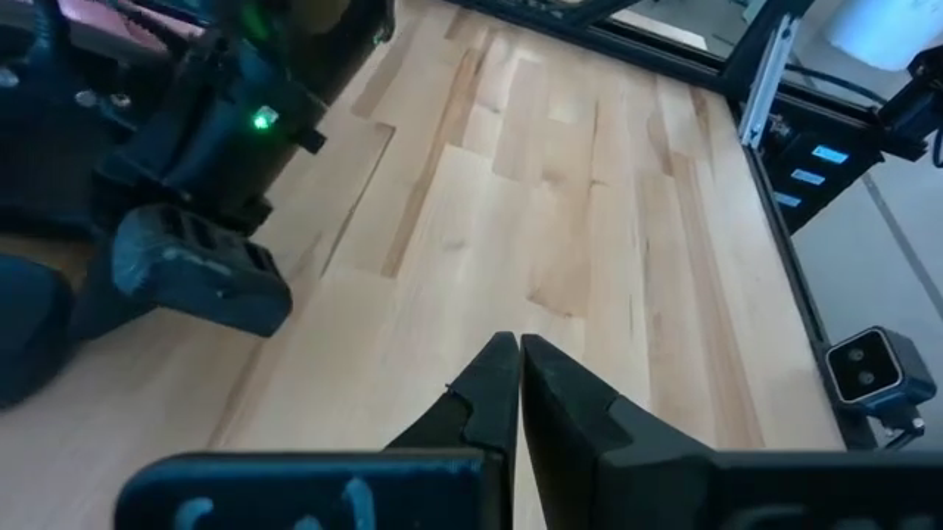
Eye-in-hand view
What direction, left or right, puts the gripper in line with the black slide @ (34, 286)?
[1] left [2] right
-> 1
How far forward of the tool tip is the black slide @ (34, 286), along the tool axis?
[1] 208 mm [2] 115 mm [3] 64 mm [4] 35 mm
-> 2
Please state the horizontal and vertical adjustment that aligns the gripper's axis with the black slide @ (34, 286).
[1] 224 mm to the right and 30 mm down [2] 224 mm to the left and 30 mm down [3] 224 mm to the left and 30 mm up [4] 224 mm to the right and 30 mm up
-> 2
